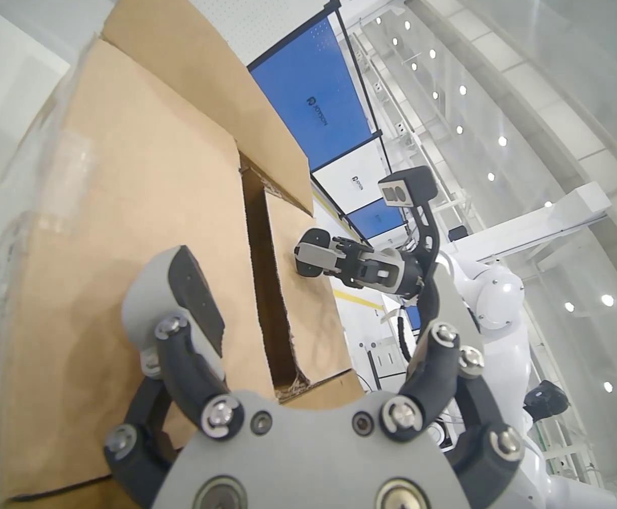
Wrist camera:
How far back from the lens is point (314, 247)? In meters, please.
0.262
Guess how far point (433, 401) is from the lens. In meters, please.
0.064
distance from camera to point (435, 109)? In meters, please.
5.715
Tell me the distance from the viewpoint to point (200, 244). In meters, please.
0.160
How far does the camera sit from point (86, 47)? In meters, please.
0.133
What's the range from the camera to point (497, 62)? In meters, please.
4.234
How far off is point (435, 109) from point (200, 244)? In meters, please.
7.324
